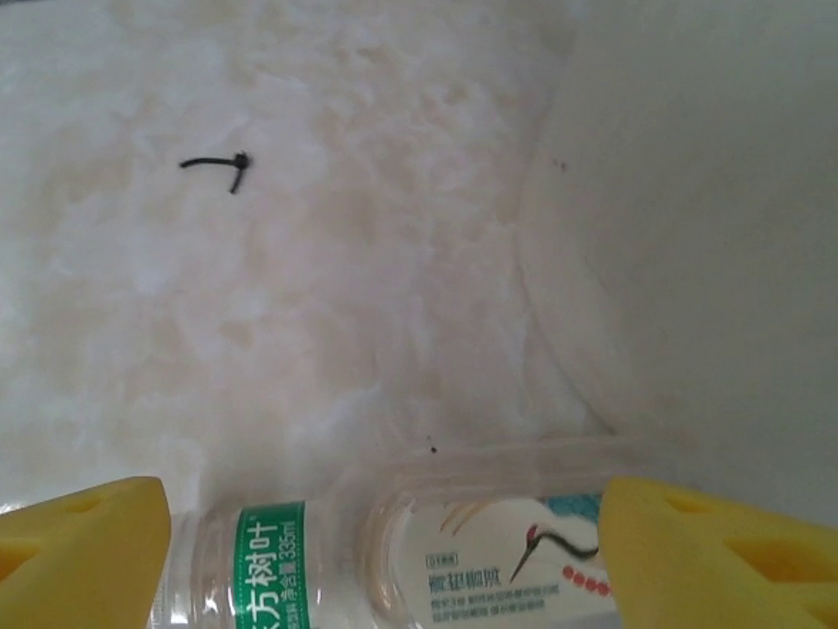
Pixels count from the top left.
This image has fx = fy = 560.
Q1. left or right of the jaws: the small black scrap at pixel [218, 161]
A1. Left

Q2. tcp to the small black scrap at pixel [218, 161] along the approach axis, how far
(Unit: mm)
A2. About 182 millimetres

